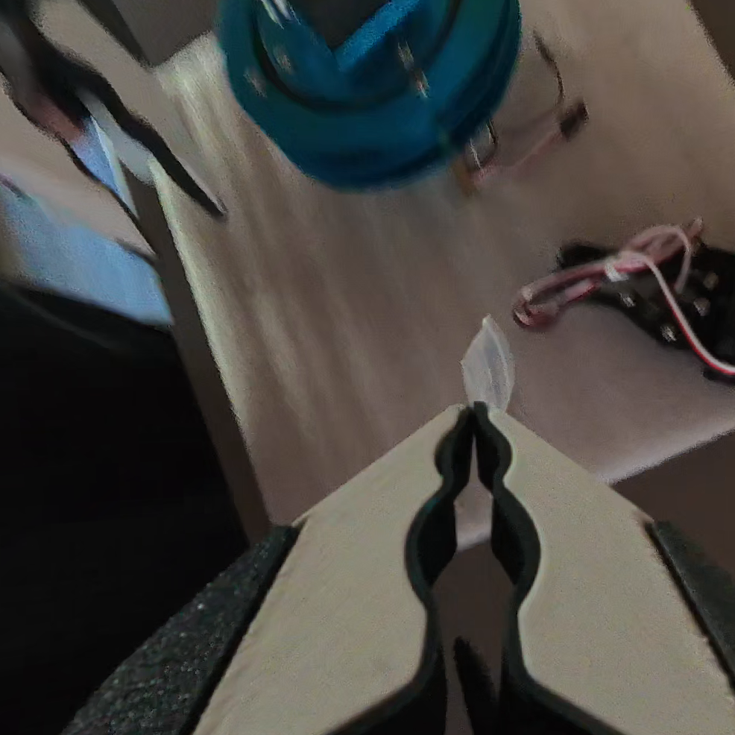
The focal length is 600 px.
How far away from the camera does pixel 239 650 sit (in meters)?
0.074

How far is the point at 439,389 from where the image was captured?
28.6 cm

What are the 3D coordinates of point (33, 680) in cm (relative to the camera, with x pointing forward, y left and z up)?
(27.0, 13.9, -13.7)

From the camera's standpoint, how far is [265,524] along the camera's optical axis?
1.019 feet

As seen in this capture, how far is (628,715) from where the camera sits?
0.057 m

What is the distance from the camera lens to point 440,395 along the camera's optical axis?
28.5 centimetres

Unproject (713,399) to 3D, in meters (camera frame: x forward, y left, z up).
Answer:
(0.231, -0.147, -0.013)

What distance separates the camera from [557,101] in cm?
29.6

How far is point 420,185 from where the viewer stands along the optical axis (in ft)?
1.044

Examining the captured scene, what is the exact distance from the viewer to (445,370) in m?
0.288

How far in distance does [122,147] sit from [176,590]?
0.728 ft

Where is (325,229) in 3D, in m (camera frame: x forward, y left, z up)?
(0.336, 0.015, 0.066)

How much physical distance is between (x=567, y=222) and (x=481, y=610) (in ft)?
0.599

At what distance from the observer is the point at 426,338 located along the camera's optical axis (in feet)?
0.971
